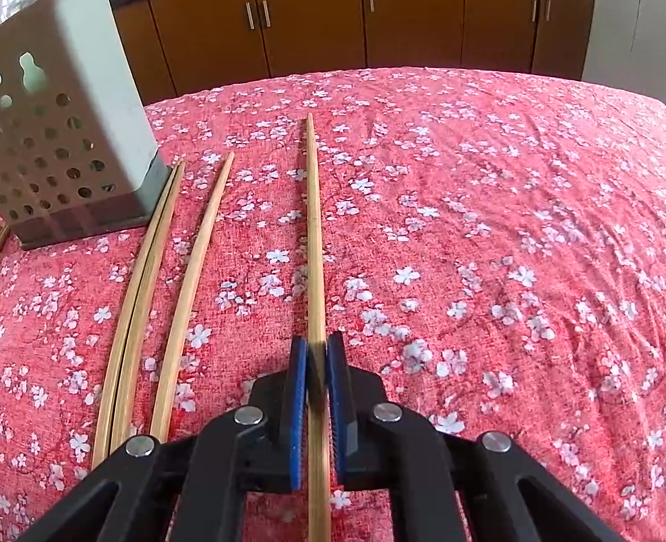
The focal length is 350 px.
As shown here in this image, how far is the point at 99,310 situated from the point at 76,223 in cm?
7.2

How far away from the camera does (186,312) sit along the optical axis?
0.474 ft

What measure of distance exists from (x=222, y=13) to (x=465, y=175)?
123.6cm

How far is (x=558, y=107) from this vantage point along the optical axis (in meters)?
0.260

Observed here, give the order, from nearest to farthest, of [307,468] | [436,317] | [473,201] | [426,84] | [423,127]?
[307,468]
[436,317]
[473,201]
[423,127]
[426,84]

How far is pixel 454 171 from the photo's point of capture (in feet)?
0.650

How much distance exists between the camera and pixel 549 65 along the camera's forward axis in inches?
48.63

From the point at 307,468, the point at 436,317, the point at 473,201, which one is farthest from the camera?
the point at 473,201

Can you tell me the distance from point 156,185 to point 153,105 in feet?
0.589

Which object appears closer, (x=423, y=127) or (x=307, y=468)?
(x=307, y=468)

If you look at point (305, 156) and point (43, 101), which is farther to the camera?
point (305, 156)

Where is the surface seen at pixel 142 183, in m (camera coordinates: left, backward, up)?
(0.108, -0.176, 0.049)

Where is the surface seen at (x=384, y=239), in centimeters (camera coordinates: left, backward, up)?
(-2.5, -16.6, 1.5)

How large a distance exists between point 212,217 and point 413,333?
119mm

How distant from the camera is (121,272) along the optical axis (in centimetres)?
16.5

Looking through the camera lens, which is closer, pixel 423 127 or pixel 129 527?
pixel 129 527

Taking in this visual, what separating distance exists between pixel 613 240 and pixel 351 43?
4.260 feet

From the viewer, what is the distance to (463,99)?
10.25 inches

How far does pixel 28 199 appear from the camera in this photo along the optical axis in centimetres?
15.6

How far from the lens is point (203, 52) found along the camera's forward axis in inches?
41.88

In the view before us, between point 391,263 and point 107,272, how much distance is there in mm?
150

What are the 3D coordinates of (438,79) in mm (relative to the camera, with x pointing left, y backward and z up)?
(-101, -288, 179)

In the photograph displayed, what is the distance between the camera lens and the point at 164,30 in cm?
95.4
